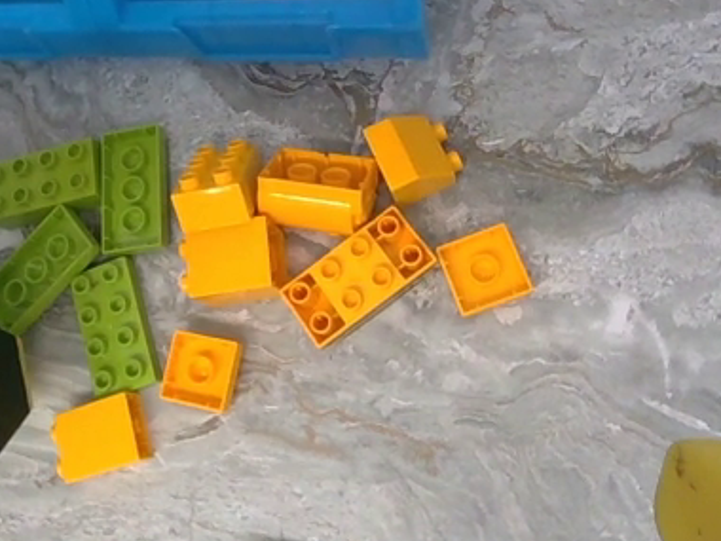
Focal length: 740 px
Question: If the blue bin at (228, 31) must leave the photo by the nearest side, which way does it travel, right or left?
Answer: left

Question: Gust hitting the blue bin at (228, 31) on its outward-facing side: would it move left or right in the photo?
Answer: right

